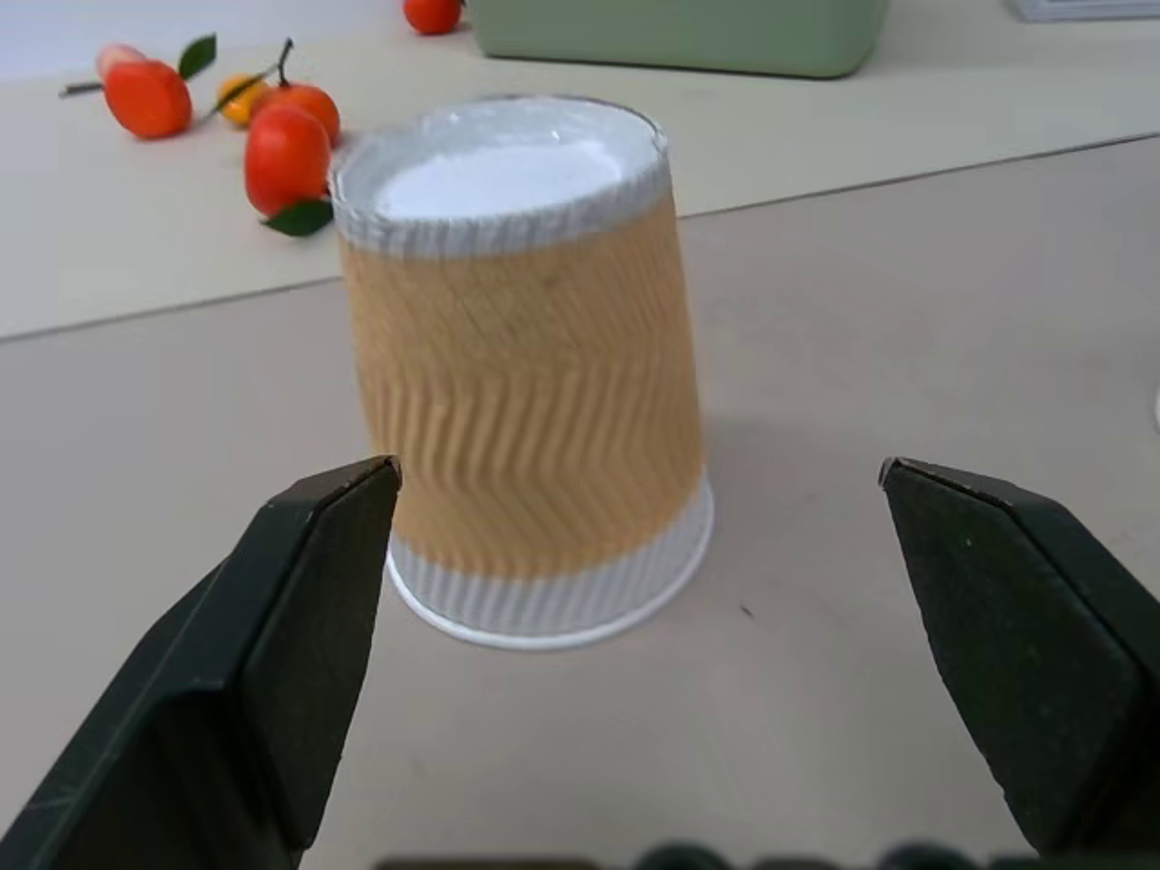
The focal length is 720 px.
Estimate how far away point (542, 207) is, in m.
0.119
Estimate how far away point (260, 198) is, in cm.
30.9
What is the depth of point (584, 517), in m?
0.146
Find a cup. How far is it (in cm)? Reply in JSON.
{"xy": [522, 372], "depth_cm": 12.9}
